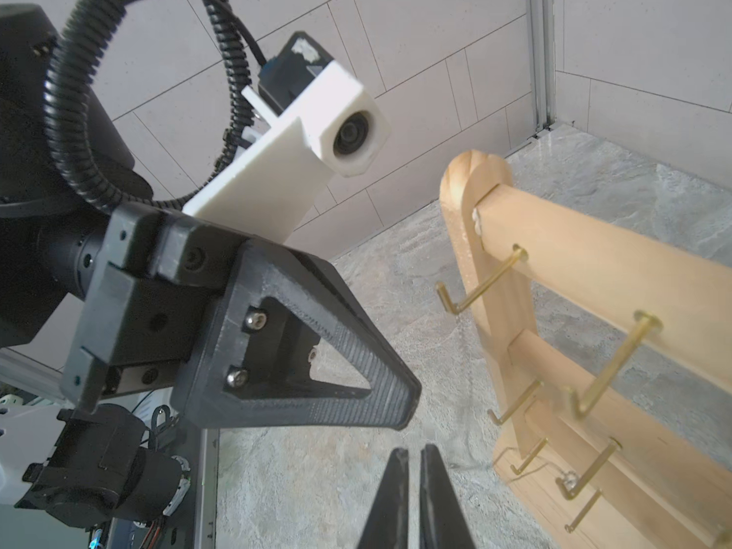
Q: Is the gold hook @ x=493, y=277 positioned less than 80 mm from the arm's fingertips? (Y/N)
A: Y
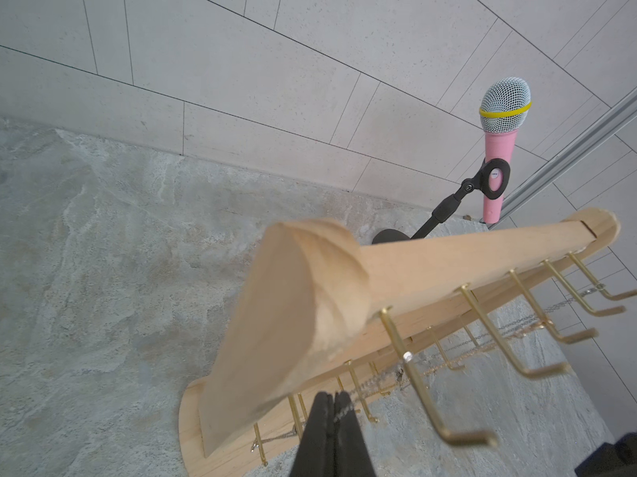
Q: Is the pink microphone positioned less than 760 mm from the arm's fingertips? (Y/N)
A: Y
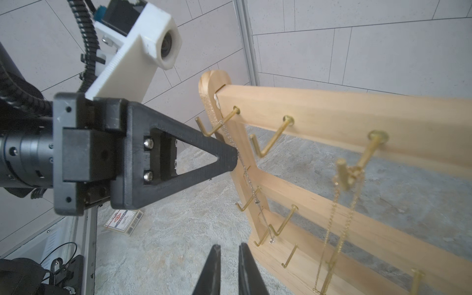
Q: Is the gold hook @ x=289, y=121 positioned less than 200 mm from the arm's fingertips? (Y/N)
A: Y
